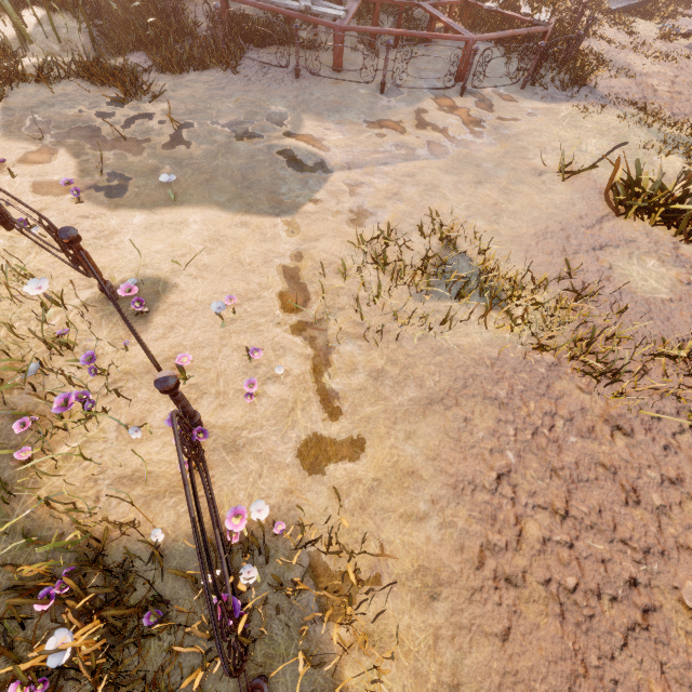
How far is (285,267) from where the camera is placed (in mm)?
4660

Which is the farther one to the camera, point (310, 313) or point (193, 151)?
point (193, 151)

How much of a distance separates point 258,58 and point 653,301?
9.84 meters

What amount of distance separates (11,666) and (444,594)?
2902 millimetres

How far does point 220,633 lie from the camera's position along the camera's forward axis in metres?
1.78

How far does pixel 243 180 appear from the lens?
566 cm

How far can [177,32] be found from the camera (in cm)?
858

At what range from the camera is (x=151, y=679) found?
2338mm

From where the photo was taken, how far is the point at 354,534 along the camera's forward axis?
292cm

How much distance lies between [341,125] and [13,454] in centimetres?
728

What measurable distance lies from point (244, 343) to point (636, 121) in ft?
32.6

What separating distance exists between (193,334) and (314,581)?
274 cm

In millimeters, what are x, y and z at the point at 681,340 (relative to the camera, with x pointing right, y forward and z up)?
(4310, 4441, 76)

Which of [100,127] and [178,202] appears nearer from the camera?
[178,202]

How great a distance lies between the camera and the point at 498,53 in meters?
9.82

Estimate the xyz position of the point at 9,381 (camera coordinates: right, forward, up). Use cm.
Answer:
(-325, 334, -34)

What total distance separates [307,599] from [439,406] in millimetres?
2121

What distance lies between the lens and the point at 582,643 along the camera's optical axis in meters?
2.62

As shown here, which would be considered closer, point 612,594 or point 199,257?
point 612,594

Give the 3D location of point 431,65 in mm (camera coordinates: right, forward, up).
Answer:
(2333, 9391, 7615)

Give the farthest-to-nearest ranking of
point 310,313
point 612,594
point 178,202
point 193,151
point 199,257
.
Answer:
point 193,151, point 178,202, point 199,257, point 310,313, point 612,594

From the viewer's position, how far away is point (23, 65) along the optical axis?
262 inches

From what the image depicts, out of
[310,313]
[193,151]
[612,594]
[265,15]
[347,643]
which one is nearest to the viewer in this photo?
[347,643]
